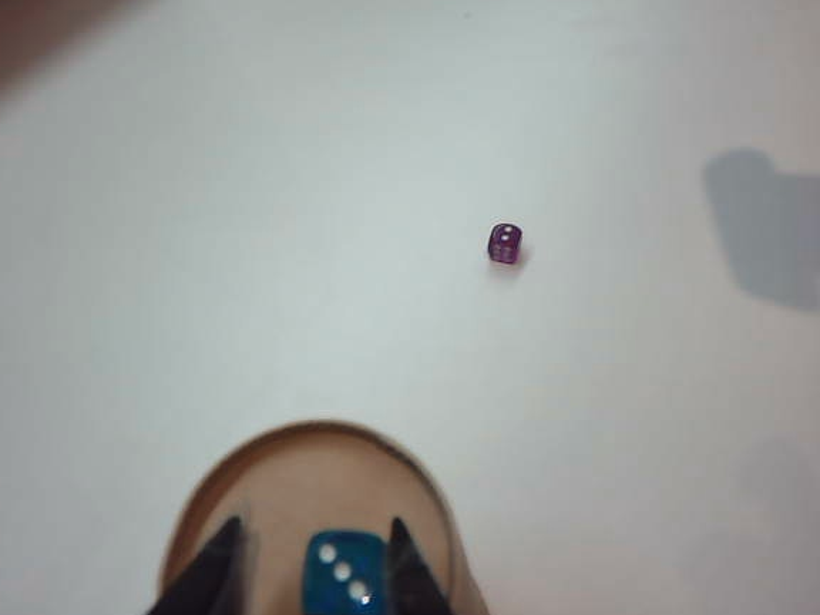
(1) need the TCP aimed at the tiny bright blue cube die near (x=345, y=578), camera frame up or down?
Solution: down
